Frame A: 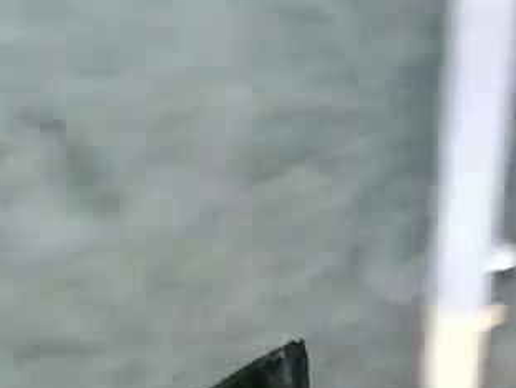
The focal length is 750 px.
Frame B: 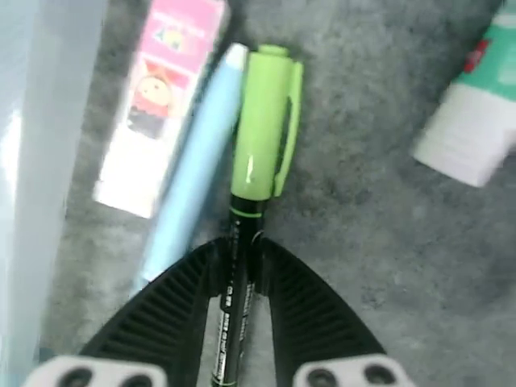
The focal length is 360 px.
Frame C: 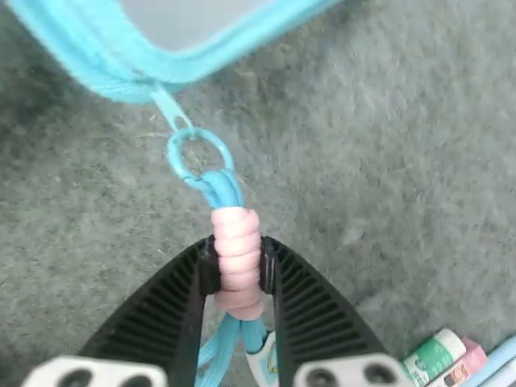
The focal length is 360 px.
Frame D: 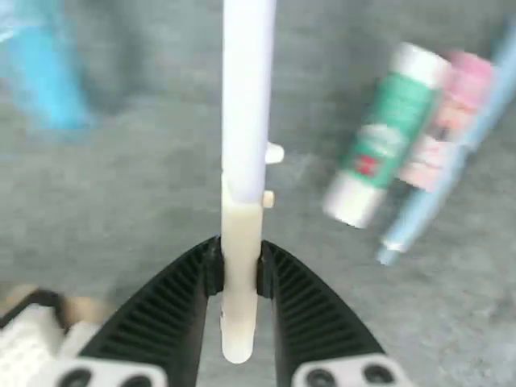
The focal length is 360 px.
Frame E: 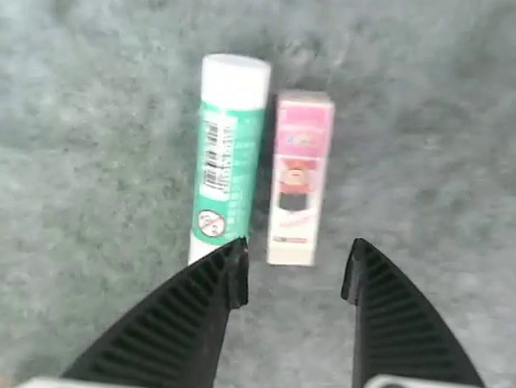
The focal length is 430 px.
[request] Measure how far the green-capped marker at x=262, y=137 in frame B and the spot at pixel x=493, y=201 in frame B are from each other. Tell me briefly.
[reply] About 7.6 cm, straight-line.
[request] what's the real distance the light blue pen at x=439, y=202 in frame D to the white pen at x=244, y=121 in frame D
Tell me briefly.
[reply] Roughly 13.6 cm.
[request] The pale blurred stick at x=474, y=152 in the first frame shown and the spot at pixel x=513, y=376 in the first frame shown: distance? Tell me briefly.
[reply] Close to 5.7 cm.
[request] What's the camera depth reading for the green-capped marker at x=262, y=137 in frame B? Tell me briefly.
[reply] It's roughly 10.7 cm from the lens.
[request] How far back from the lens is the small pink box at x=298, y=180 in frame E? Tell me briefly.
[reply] Approximately 14.2 cm.
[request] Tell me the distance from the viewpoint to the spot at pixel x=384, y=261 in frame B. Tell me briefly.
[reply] It's about 12.4 cm away.
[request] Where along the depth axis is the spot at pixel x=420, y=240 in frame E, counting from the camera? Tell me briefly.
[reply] 16.8 cm from the camera.
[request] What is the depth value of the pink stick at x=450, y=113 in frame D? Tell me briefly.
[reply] That's 16.2 cm.
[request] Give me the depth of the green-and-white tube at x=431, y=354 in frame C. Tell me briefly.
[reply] Approximately 25.1 cm.
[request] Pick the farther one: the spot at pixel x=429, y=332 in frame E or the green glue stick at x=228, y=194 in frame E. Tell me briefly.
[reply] The green glue stick at x=228, y=194 in frame E, by depth.
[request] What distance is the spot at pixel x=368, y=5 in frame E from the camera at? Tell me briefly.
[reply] About 13.5 cm.
